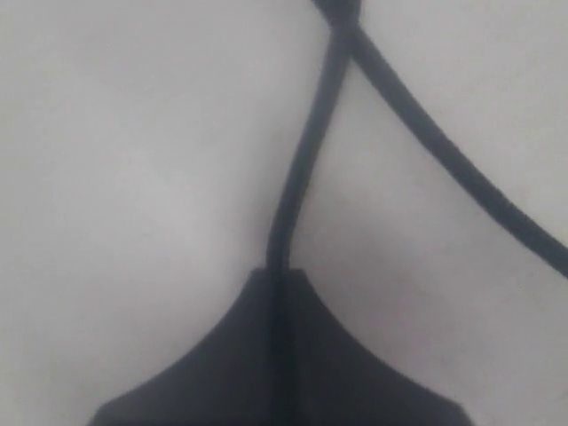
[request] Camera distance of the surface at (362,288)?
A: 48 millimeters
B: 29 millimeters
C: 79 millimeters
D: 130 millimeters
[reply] D
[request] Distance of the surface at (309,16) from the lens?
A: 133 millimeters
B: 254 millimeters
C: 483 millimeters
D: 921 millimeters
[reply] A
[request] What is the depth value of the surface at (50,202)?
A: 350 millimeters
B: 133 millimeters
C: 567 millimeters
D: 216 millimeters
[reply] B
